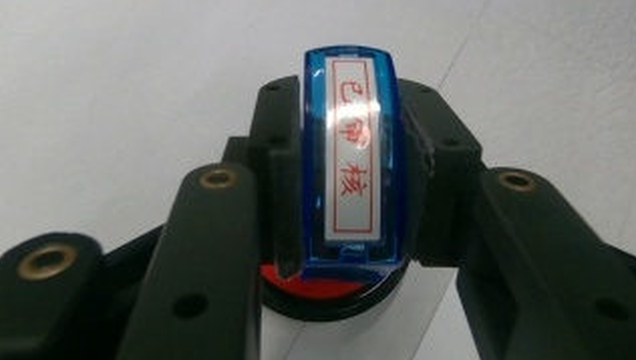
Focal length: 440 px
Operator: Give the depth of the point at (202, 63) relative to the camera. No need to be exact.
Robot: 18 centimetres
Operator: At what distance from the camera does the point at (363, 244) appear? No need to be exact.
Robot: 9 centimetres
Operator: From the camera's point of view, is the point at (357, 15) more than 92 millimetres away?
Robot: yes
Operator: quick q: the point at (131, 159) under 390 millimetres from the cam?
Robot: yes
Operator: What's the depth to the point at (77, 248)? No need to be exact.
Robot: 6 centimetres
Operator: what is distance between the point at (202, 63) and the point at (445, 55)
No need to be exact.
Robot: 11 centimetres
